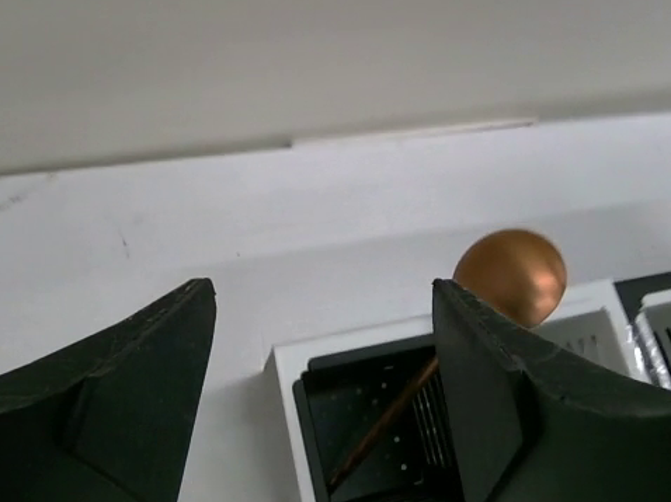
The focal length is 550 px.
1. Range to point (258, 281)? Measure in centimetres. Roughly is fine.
40 centimetres or so.
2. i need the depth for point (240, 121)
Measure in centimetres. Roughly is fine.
Its depth is about 40 centimetres.
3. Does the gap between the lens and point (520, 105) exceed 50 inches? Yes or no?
no
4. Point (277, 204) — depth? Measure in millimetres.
The depth is 424 millimetres.
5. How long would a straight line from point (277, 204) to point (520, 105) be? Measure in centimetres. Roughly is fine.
About 23 centimetres.
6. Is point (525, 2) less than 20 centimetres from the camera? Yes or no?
no
